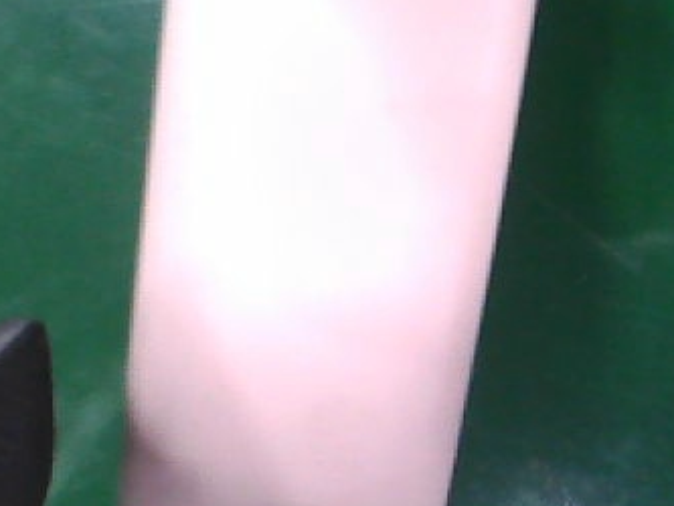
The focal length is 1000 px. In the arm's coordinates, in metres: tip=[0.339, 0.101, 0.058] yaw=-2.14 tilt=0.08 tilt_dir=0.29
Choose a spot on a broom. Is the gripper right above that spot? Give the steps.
Broom: pixel (326, 258)
Going straight down, the gripper lands at: (375, 394)
Offset right in the image ≈ -0.005 m
Offset up in the image ≈ 0.021 m
Image right, in the arm's axes = (cos(yaw), sin(yaw)) = (cos(-2.14), sin(-2.14)) = (-0.539, -0.842)
Image up, in the arm's axes = (-sin(yaw), cos(yaw)) = (0.842, -0.539)
Move = offset right × image right + offset up × image up = -0.005 × (-0.539, -0.842) + 0.021 × (0.842, -0.539) = (0.020, -0.007) m
Target = tip + move = (0.339, 0.101) + (0.020, -0.007) = (0.359, 0.094) m
Distance to move = √(0.020² + (-0.007)²) = 0.021 m
Lined up (within 0.02 m)? 0.021 ≥ 0.02, so no
